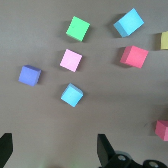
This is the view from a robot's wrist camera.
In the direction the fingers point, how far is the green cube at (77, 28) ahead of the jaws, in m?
Approximately 0.339 meters.
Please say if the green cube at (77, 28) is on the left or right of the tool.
Right.
